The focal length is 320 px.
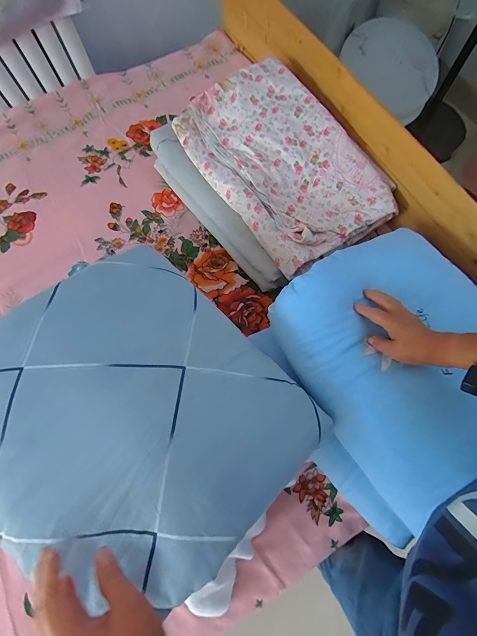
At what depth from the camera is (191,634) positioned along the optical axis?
593 mm

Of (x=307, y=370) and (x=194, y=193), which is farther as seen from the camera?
(x=194, y=193)

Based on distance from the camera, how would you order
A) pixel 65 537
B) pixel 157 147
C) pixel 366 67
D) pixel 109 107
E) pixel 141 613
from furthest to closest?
1. pixel 366 67
2. pixel 109 107
3. pixel 157 147
4. pixel 65 537
5. pixel 141 613

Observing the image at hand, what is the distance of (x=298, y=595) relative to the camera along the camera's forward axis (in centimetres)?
89.5

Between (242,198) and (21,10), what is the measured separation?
0.754 metres

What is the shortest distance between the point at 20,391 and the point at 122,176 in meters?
0.726

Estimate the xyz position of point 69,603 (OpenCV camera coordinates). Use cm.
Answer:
(-14.2, 24.1, 26.6)

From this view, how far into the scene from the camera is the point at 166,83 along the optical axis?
3.336 feet

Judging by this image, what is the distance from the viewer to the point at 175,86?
1.015 metres

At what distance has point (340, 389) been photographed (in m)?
0.528

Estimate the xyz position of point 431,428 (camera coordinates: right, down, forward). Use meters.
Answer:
(0.298, 0.171, 0.486)

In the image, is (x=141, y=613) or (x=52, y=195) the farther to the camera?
(x=52, y=195)

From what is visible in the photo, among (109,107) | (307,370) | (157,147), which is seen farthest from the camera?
(109,107)

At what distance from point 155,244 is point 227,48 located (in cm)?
71.7

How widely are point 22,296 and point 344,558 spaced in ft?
3.189

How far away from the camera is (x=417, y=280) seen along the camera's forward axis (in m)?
0.617

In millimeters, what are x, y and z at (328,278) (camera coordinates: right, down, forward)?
(163, -72, 572)

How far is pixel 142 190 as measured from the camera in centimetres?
91.9

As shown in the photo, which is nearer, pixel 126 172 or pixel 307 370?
pixel 307 370

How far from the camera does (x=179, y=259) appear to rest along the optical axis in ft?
2.820

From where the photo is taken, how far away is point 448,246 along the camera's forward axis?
72.5 centimetres

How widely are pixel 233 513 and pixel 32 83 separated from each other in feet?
4.118

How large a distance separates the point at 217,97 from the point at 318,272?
1.902 feet
